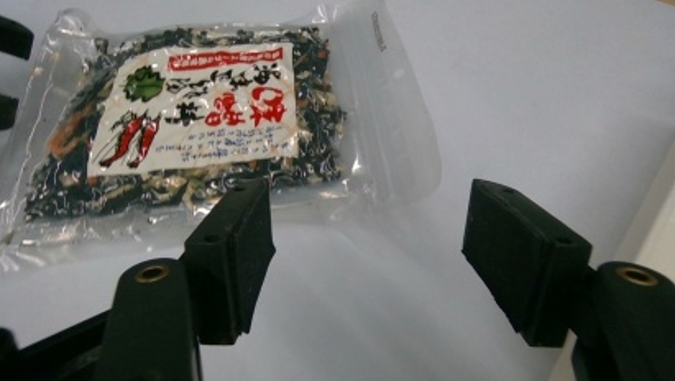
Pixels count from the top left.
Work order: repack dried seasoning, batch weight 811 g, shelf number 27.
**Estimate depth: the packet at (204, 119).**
around 21.5 cm

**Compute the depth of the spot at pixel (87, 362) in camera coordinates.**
around 6.2 cm

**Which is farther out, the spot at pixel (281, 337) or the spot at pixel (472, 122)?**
the spot at pixel (472, 122)

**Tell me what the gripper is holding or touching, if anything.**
The gripper isn't holding anything; its jaws are open and empty.

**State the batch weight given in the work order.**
811 g

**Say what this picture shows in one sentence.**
A clear plastic packet of dark, dried-looking food with a label in Japanese lies on a white surface, with black gripper fingers in front of it.

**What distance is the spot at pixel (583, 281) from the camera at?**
around 6.9 cm

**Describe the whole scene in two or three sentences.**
A transparent plastic bag filled with dark green and brownish bits lies on a plain white surface, mostly toward the upper left. Its white label has red and black writing along with pictures of a green leaf and red chili peppers. Two black gripper jaws stand open in the foreground, and a pale edge is visible at the right.

